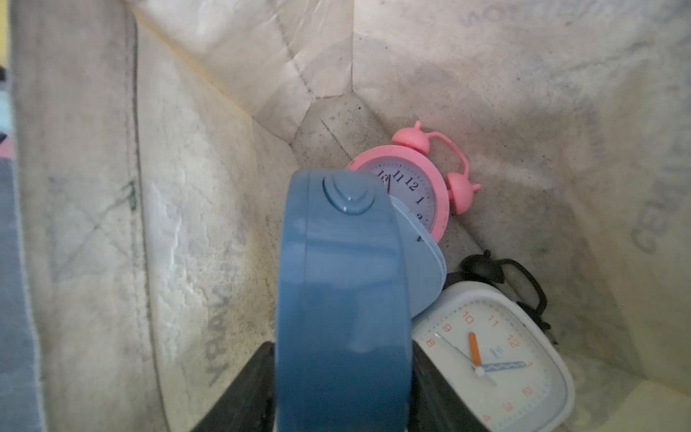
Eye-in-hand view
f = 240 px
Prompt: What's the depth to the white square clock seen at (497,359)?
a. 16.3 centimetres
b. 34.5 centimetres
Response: a

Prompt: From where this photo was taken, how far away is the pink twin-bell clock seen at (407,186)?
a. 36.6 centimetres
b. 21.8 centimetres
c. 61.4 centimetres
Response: b

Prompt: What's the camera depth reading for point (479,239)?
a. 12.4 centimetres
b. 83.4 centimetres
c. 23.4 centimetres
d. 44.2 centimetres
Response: c

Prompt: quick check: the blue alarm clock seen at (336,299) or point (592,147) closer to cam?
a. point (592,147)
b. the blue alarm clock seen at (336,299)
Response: b

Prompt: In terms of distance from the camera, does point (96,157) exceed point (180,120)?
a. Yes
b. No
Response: b

